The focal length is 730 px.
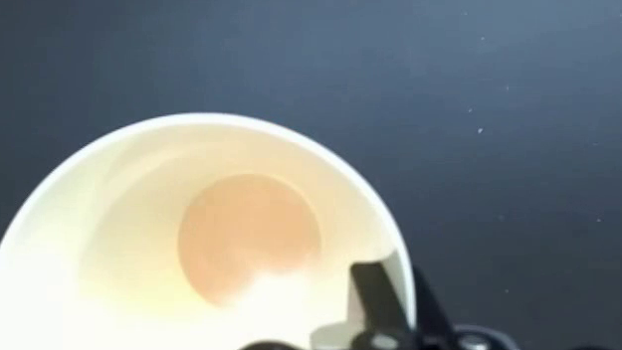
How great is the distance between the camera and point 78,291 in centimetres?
19.9

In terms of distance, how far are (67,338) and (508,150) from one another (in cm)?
31.0

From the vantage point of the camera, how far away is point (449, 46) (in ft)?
1.442

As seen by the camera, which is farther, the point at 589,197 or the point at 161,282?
the point at 589,197

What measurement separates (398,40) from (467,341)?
0.332 m

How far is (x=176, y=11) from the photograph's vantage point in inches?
17.70

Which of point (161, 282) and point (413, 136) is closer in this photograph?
point (161, 282)

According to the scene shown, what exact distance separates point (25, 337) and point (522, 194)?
32.6 cm

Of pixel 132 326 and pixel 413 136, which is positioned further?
pixel 413 136

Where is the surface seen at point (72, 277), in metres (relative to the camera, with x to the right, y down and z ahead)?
(-0.066, 0.029, 0.197)

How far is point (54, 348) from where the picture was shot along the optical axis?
0.187 meters

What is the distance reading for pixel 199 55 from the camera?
449 millimetres

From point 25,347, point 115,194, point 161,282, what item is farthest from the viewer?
point 161,282

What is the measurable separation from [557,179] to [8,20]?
1.143ft

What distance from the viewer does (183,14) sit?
1.474 ft

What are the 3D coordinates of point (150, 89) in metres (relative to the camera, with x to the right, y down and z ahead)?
(-0.100, -0.052, 0.451)

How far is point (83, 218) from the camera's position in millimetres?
193

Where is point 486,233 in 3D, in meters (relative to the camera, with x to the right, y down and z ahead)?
(0.103, 0.035, 0.439)

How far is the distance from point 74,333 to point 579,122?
1.092 ft

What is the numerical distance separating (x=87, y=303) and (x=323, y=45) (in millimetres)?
277

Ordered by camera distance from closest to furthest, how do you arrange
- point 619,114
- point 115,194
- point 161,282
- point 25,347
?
1. point 25,347
2. point 115,194
3. point 161,282
4. point 619,114

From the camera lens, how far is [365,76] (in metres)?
0.443

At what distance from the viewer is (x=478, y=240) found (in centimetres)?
43.9
